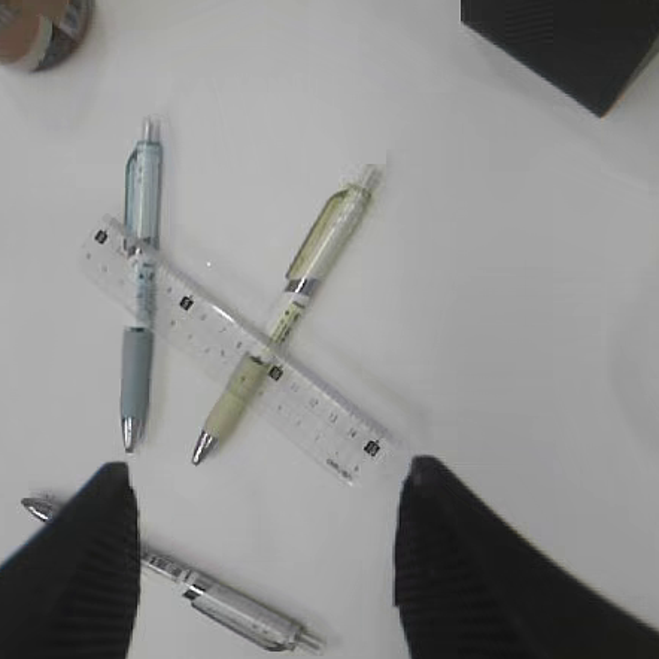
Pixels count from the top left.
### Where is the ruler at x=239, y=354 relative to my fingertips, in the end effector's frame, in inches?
0.3 in left, 2.8 in down and 7.4 in forward

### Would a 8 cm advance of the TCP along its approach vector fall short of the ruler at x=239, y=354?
yep

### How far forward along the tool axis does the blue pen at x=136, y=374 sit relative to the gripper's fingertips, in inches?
7.6 in

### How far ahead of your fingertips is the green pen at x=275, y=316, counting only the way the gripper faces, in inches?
7.6 in

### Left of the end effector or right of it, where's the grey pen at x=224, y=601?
left

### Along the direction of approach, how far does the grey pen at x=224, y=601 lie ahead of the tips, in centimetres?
14.2 cm

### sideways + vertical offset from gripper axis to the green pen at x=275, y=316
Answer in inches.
0.4 in right and 2.2 in down

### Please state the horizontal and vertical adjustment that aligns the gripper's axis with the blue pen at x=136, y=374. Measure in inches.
2.1 in left and 3.3 in down

